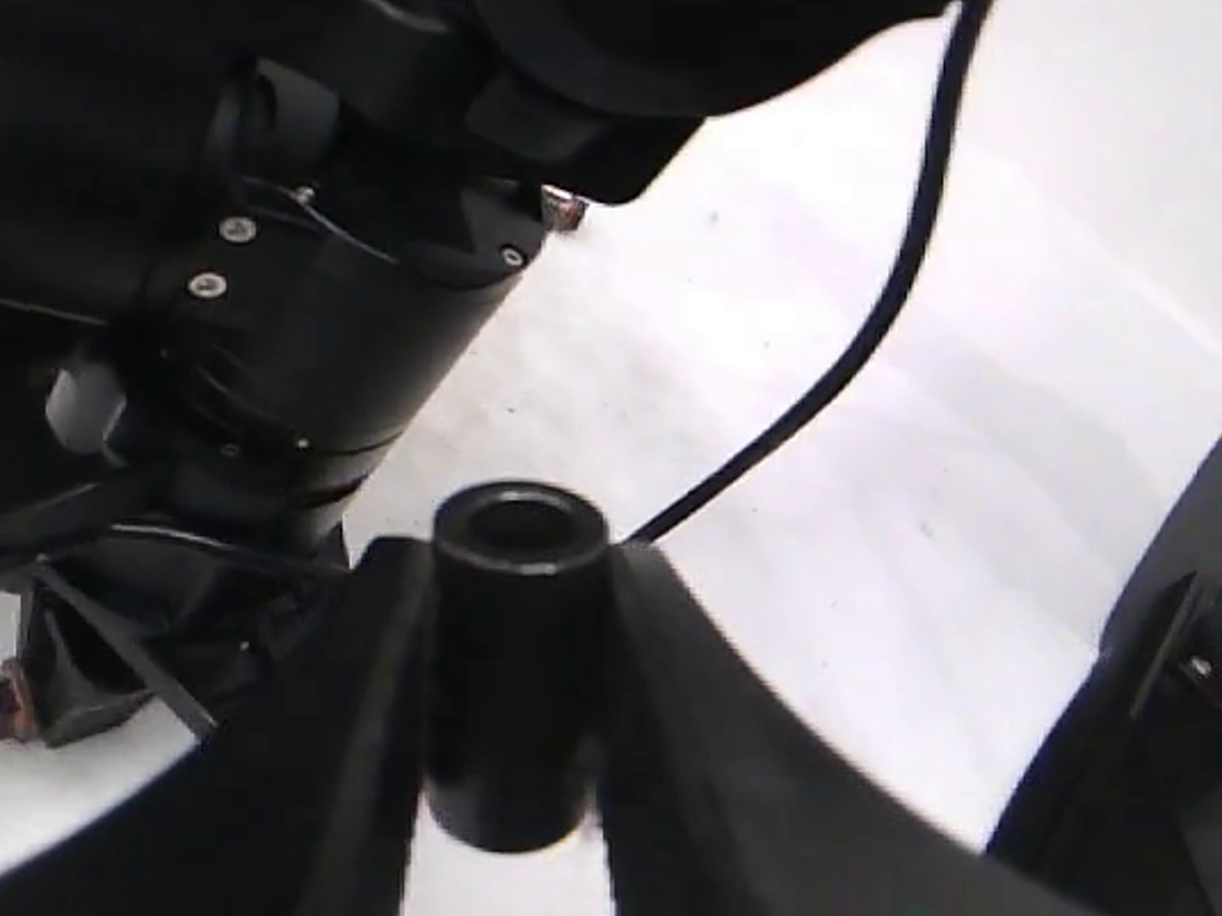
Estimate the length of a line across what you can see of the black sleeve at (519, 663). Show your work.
True size ≈ 3.7 cm
Endpoints: (516, 853), (523, 481)
Size in pixels = √((523 - 516)² + (853 - 481)²) = 372 px
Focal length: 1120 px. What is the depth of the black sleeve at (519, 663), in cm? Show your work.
Depth = focal length · true size / size in pixels = 1120 · 3.7 / 372 = 11.1 cm
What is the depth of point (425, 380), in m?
0.186
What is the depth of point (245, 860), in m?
0.063
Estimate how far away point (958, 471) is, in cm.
49.9
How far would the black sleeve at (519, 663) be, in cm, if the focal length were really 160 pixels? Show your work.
Depth = focal length · true size / size in pixels = 160 · 3.7 / 372 = 1.6 cm
